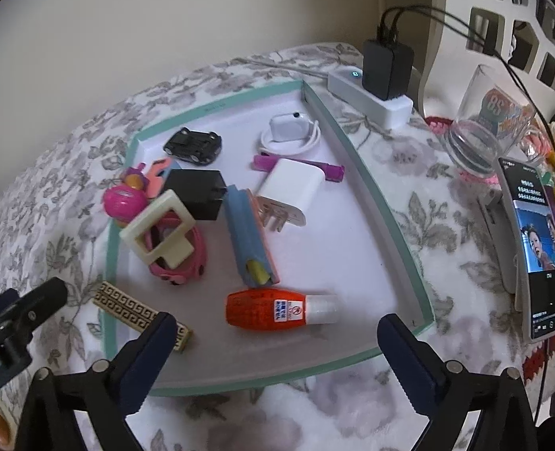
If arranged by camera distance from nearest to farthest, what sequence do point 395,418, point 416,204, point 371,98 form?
1. point 395,418
2. point 416,204
3. point 371,98

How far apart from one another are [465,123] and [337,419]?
1.083ft

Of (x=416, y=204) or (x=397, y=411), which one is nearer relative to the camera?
(x=397, y=411)

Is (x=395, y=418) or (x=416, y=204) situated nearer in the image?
(x=395, y=418)

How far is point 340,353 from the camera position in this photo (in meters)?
0.140

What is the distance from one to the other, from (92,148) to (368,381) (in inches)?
20.43

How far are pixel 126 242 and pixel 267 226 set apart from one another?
109 mm

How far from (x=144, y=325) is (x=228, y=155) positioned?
0.591 ft

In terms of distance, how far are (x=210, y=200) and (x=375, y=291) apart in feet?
0.466

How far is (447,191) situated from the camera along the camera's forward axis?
191 mm

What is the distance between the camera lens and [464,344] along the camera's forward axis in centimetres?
12.5

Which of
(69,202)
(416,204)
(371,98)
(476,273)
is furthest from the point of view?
(69,202)

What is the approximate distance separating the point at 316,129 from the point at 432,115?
0.180m

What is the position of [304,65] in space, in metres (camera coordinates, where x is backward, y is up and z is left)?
(-0.346, 0.270, -0.046)

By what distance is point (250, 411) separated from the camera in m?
0.128

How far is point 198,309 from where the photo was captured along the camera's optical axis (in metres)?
0.169

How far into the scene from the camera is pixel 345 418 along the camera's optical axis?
117 millimetres

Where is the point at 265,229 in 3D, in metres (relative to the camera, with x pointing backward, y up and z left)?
(-0.195, -0.003, 0.010)

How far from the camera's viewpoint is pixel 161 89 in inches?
15.57

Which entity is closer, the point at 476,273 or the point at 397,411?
the point at 397,411

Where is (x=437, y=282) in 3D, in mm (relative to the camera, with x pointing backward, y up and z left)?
(-153, -41, -122)

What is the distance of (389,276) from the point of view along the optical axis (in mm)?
161

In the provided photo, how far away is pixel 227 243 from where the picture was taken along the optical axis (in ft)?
0.633
